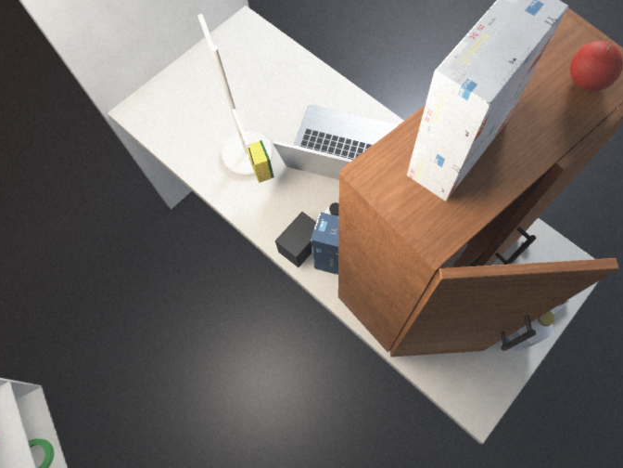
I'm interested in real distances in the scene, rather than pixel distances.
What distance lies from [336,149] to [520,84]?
2.737 feet

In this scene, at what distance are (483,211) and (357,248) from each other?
0.787 ft

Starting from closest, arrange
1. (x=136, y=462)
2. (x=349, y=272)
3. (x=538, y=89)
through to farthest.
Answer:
(x=538, y=89) → (x=349, y=272) → (x=136, y=462)

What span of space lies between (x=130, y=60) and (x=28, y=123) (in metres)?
1.065

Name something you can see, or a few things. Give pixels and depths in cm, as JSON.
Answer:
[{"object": "box", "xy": [297, 240], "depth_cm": 119.8}, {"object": "sponge", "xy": [260, 162], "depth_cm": 117.6}]

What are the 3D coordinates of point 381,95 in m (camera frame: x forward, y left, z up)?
(2.185, -0.306, 0.603)

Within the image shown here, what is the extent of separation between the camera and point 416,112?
0.684 m

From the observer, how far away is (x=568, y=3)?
2342mm

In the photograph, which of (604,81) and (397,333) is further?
(397,333)

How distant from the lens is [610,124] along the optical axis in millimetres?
664

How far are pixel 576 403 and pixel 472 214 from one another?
4.593ft

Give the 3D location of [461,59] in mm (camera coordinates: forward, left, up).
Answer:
(466, -141, 163)

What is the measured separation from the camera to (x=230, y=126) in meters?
1.421

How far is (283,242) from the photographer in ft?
3.926

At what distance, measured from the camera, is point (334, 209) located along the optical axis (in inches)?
46.89

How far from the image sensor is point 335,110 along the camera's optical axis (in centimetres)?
141.6

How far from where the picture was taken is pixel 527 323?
80.4cm

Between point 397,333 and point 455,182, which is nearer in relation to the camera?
point 455,182
